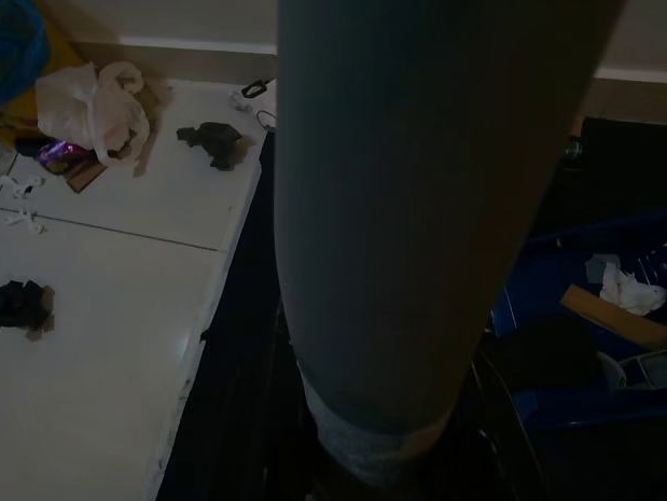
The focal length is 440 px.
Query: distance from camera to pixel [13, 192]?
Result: 91.6 centimetres
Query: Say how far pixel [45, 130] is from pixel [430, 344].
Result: 96.2 centimetres
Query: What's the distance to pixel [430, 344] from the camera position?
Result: 5.9 centimetres
